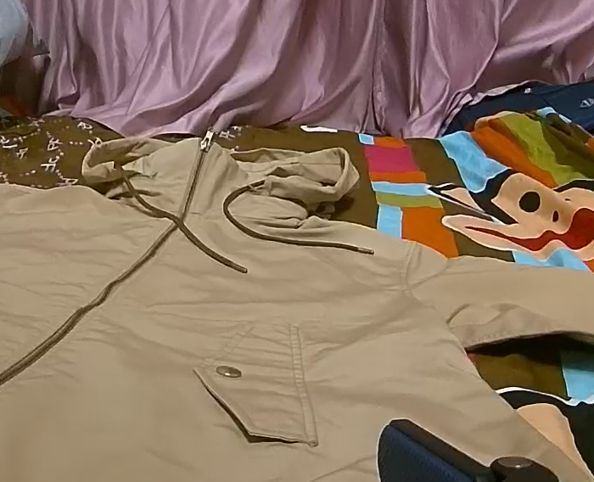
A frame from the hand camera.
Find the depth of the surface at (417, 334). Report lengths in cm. About 41.6cm from the camera.
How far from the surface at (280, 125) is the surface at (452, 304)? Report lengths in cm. They're about 91.9cm apart.
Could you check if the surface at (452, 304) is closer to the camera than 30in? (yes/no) yes
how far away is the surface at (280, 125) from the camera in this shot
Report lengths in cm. The camera is 134.0cm from the surface at (280, 125).
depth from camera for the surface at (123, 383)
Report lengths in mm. I'd say 343mm.
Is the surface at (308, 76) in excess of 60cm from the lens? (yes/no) yes
